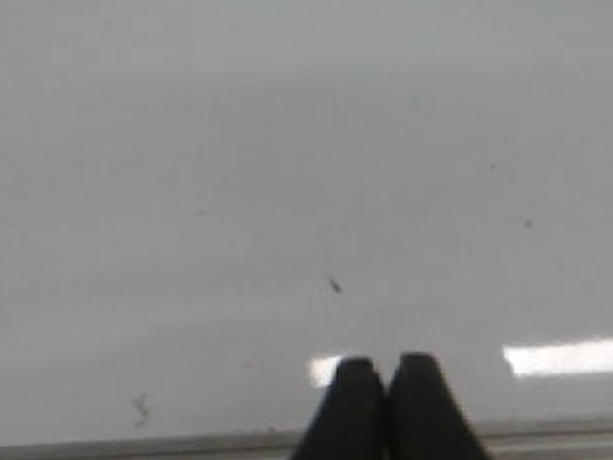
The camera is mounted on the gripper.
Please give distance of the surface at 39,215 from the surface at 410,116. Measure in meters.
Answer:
0.074 m.
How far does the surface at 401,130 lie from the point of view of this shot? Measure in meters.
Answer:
0.180 m.
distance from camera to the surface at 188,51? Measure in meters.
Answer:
0.185 m.
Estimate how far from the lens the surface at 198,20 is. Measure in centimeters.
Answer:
18.5 cm.
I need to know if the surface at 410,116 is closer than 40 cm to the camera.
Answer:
Yes.
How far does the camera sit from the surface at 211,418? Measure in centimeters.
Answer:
17.9 cm.
